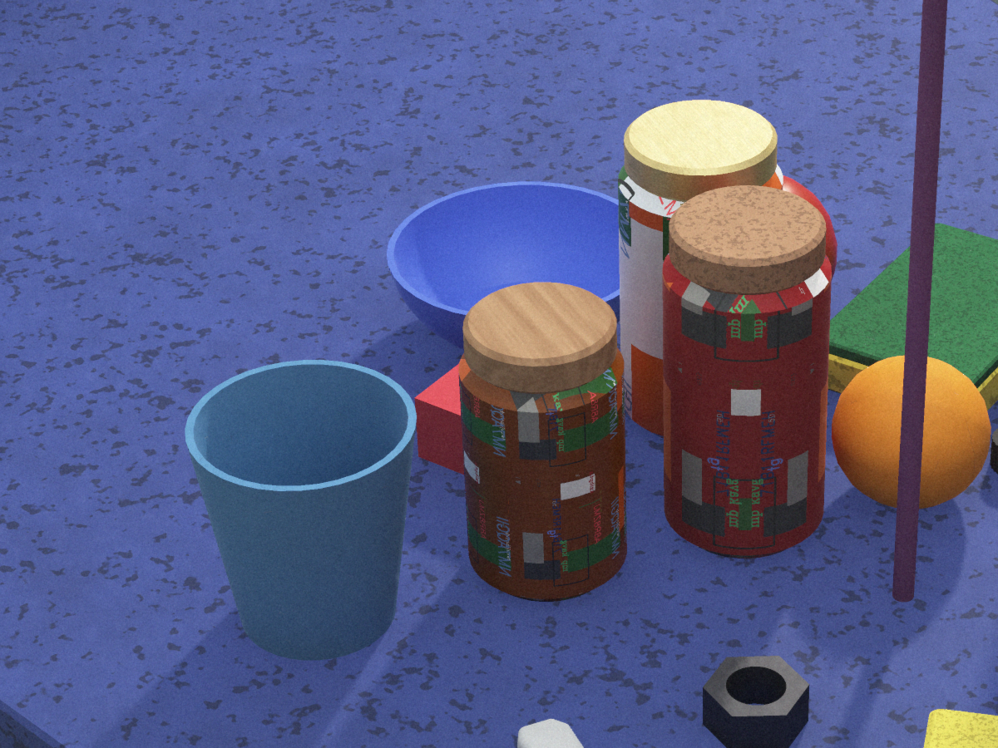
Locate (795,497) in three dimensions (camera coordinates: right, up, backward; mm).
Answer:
(111, -46, -1029)

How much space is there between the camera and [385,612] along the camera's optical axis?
101.0 cm

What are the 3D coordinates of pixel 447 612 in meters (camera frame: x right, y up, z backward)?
(-0.019, -0.089, -1.026)

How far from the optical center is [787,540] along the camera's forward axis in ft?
3.406

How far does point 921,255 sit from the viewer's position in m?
0.938

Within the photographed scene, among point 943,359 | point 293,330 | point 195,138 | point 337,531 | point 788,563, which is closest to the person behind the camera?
point 337,531

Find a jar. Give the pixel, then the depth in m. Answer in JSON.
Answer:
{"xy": [543, 440], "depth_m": 0.981}

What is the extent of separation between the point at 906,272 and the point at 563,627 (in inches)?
9.98

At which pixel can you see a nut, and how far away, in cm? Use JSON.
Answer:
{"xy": [755, 688], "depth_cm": 97.1}

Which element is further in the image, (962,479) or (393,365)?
(393,365)

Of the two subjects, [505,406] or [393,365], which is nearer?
[505,406]

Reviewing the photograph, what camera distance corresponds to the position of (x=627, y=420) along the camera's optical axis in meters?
1.126

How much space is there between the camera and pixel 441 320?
3.723ft

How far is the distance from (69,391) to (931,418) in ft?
1.201

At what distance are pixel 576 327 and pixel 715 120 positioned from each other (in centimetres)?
13.1

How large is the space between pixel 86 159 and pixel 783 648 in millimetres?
491

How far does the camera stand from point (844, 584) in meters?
1.030

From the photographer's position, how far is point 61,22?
1457mm

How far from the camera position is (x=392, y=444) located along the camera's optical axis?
100.7cm
